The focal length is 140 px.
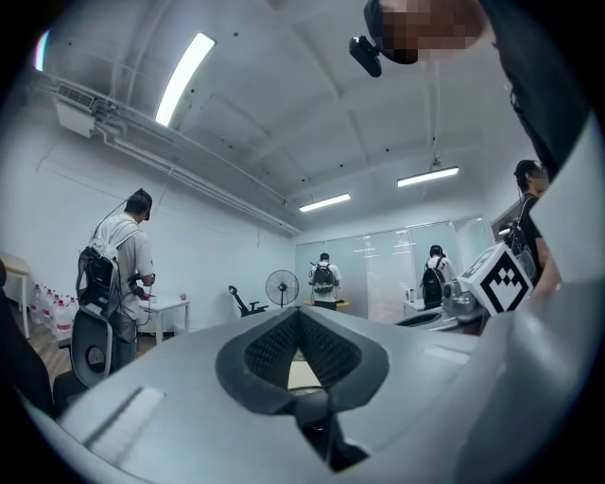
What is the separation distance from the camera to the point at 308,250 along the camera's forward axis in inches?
178.87

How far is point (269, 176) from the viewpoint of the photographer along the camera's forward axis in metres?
3.56

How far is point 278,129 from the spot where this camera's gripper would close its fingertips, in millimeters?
3086

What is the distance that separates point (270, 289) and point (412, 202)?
416.0 cm

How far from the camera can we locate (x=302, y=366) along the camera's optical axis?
608mm

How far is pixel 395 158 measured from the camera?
2.50 m

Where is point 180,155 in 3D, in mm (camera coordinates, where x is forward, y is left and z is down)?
(2139, 2436, -1720)

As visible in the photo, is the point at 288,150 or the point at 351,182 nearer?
the point at 288,150

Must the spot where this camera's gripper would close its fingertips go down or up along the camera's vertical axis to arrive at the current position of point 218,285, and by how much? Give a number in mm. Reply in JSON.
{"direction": "down", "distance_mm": 928}

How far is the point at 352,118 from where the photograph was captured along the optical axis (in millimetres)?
2024

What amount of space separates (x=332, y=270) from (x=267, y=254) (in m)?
2.18

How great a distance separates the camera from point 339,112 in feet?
6.16

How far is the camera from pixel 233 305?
286.7 centimetres

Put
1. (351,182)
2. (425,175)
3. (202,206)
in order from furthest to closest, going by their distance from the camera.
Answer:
(351,182) → (202,206) → (425,175)

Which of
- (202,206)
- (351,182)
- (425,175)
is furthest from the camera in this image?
(351,182)

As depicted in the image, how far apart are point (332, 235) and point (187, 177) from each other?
12.425 feet

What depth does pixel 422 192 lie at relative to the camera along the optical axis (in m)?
2.96

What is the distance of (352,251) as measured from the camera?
12.363 feet

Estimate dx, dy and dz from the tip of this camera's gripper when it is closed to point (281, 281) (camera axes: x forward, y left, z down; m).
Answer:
(3.089, 0.434, 0.907)

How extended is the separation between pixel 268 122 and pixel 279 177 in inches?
61.35

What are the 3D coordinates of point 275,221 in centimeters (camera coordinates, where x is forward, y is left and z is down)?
(380.4, 65.4, -48.9)

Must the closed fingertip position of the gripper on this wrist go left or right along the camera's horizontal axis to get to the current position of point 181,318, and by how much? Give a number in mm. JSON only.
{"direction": "left", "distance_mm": 2127}

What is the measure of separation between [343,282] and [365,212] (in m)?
2.05

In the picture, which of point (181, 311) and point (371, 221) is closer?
point (181, 311)

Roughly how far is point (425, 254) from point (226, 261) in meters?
4.62

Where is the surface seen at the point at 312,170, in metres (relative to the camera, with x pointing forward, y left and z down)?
(3.374, -0.320, -1.742)

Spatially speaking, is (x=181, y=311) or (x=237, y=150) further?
(x=237, y=150)
